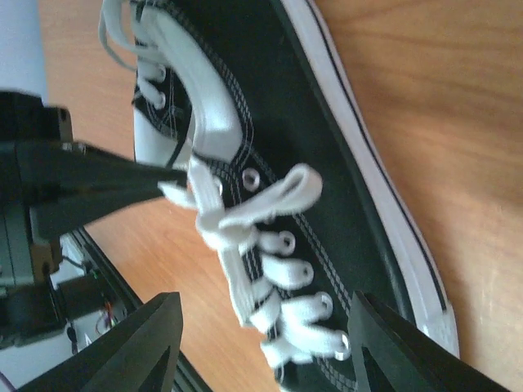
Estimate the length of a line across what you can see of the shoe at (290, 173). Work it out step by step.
Real size ≈ 8.1 cm
Endpoints: (197, 216), (369, 137)
Size in the image = √((369 - 197)² + (216 - 137)²) = 189 px
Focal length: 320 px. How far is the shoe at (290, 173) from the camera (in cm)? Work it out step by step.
Distance from the camera = focal length × real size / size in the image = 320 × 8.1 / 189 = 13.7 cm
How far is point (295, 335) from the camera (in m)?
0.142
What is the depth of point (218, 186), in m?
0.144
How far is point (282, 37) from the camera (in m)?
0.134
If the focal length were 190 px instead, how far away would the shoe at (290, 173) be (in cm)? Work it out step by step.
Distance from the camera = focal length × real size / size in the image = 190 × 8.1 / 189 = 8.1 cm
